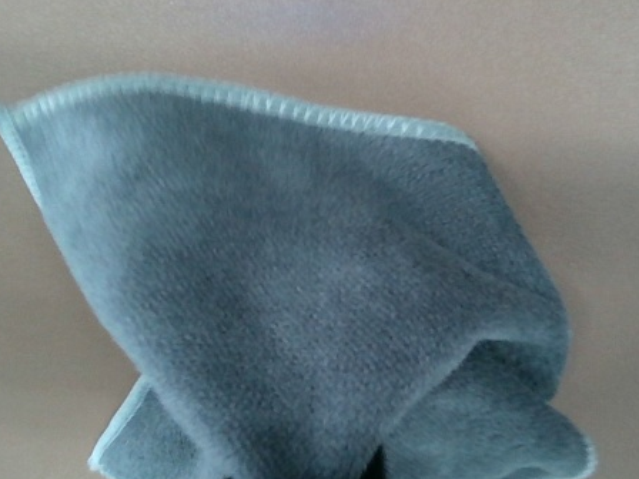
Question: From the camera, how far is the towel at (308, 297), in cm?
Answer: 14.2

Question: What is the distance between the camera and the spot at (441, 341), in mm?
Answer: 141

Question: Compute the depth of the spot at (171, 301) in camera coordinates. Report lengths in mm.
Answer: 134

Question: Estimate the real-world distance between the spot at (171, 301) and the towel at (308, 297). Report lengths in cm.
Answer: 3.4

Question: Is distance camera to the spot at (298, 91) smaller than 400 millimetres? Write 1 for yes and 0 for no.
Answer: 1

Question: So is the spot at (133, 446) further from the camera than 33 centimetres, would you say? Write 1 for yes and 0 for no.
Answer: 0

